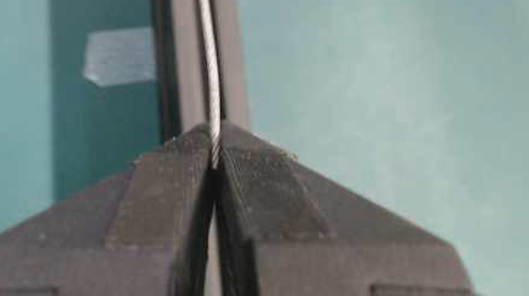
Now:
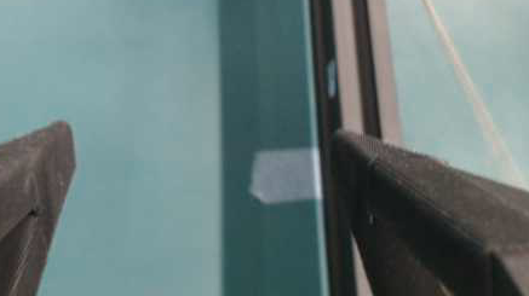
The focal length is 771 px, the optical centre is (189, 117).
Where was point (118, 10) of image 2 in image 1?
out of view
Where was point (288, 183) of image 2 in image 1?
[123, 65]
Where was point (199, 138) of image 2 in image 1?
[23, 18]
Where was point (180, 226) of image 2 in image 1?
[3, 114]
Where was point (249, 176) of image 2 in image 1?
[83, 59]
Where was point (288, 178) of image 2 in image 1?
[123, 60]
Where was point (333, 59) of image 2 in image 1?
out of view
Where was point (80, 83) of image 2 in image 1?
out of view
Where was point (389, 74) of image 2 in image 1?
out of view
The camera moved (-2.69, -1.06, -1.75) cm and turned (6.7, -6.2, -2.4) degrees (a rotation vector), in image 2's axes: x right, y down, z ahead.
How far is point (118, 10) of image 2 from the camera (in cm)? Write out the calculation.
In image 1: out of view, so can't triangulate
Estimated depth ≈ 26.7 cm
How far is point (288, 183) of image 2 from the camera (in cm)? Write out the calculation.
In image 1: (123, 65)
Lens distortion: small
With the camera's turn undone = (123, 65) rotated by (-6.7, 6.2, 2.4) degrees = (207, 154)
Parallax in x = 207 - 288 = -81 px
Pixels from centre = 207 - 189 = 18 px
Depth = (focal length × move right - pixels from centre × move ahead) / parallax = (771 × (-2.69) - 18 × (-1.75)) / (-81) = (-2073.99 - (-31.5)) / (-81) = -2042.49 / (-81) = 25.2 cm
